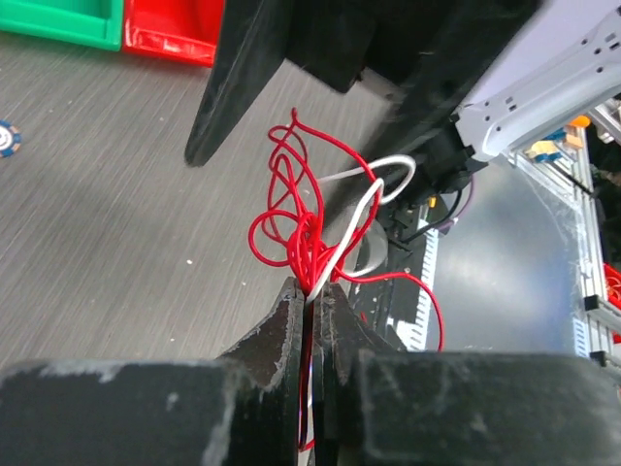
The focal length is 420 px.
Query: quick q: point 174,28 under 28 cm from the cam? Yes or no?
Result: No
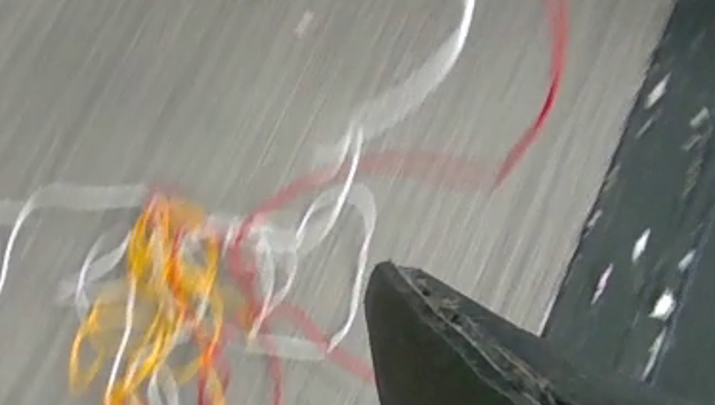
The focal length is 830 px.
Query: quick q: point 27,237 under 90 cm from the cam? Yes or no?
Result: Yes
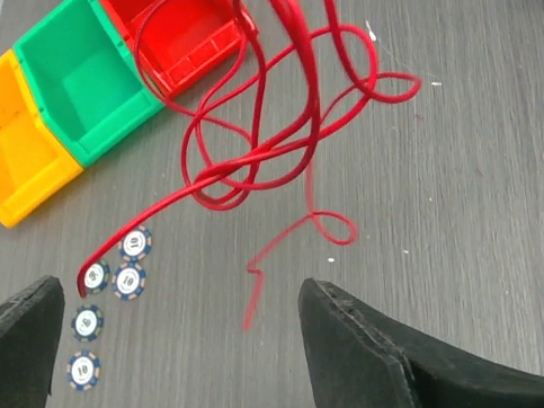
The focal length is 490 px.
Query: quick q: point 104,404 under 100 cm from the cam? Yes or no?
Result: Yes
